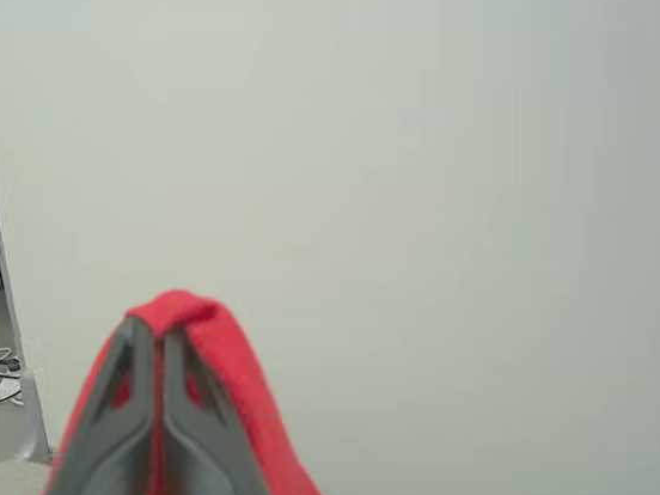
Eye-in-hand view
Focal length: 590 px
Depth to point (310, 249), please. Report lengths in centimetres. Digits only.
66.3
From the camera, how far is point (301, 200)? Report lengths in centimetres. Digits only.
65.5
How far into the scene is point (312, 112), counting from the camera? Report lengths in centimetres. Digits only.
62.7
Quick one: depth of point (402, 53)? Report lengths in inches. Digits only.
22.6
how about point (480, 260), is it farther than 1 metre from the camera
nope
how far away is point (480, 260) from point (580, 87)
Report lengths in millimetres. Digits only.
155
